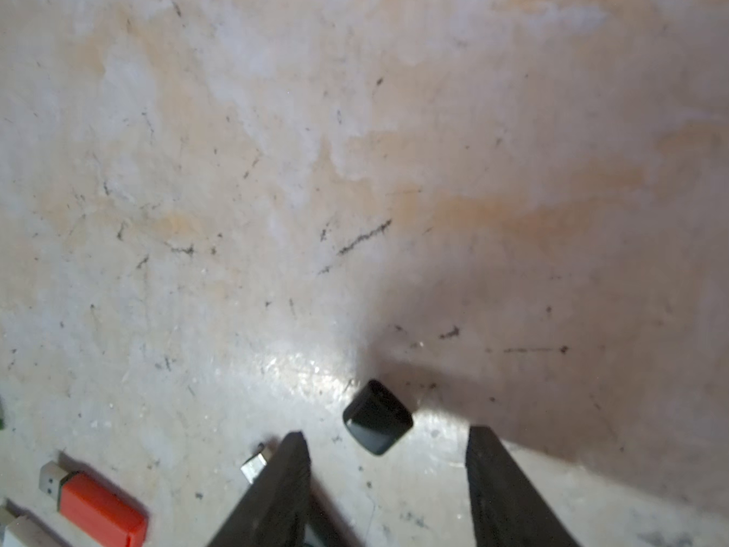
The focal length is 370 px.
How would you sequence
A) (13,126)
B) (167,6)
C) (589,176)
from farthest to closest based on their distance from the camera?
1. (13,126)
2. (167,6)
3. (589,176)

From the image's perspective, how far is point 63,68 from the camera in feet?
0.42

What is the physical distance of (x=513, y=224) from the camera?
0.09m

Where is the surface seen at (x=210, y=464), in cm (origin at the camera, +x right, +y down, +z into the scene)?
(-5.7, 6.7, 14.5)

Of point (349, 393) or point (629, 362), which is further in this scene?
point (349, 393)

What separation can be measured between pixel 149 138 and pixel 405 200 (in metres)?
0.09

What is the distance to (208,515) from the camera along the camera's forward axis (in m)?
0.15

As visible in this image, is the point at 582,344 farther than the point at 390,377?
No

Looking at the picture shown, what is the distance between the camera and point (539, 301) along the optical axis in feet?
0.31

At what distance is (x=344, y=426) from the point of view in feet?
0.40

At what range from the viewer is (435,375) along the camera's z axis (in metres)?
0.11

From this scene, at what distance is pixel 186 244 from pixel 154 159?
0.03 meters

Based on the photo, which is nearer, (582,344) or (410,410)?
(582,344)

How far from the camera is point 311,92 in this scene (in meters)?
0.10

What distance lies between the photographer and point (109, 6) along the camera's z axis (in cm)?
11.7

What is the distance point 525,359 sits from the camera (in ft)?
0.32

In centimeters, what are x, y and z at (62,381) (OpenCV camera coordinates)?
(-12.7, 4.2, 16.4)

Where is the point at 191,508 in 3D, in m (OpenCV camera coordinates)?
(-0.068, 0.087, 0.154)

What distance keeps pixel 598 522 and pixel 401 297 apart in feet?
0.26

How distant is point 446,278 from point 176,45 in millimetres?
105

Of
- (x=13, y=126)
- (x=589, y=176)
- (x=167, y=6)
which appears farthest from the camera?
(x=13, y=126)

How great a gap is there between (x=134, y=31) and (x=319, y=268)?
0.09m

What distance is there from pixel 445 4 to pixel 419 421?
10.7cm
